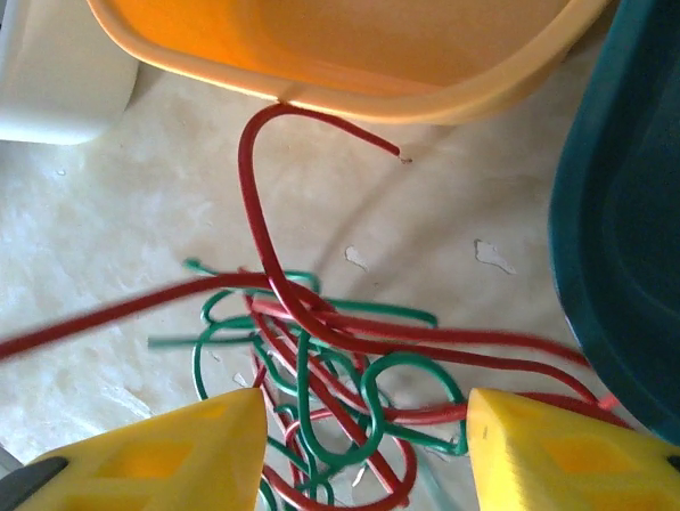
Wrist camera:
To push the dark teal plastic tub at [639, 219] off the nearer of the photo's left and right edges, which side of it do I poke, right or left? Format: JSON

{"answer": "left"}

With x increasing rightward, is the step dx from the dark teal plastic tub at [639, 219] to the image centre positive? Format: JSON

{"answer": "no"}

